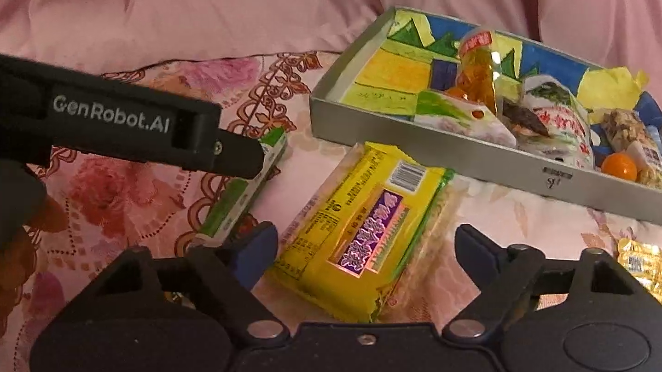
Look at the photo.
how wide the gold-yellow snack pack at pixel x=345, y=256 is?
52 mm
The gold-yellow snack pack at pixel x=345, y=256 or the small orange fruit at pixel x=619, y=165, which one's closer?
The gold-yellow snack pack
